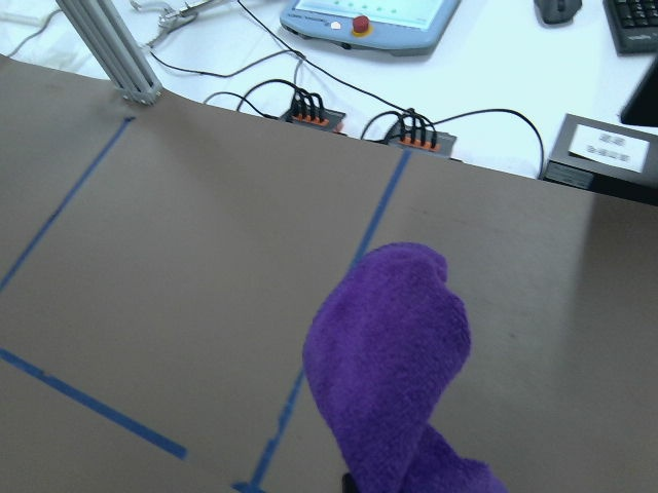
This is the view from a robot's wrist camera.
Say the depth of the surface at 320,161.
A: 117 centimeters
B: 59 centimeters
B
Say the depth of the surface at 523,115.
A: 69 centimeters
B: 144 centimeters
A
Say the depth of the surface at 516,79.
A: 36 centimeters
B: 9 centimeters
C: 17 centimeters
D: 73 centimeters
D
Say the depth of the surface at 73,262.
A: 36 centimeters
B: 58 centimeters
C: 91 centimeters
B
Say the depth of the surface at 324,166.
A: 42 centimeters
B: 58 centimeters
B
Say the depth of the surface at 451,35.
A: 338 centimeters
B: 80 centimeters
C: 692 centimeters
D: 165 centimeters
B
Give me the depth of the surface at 174,103.
A: 69 centimeters
B: 149 centimeters
A
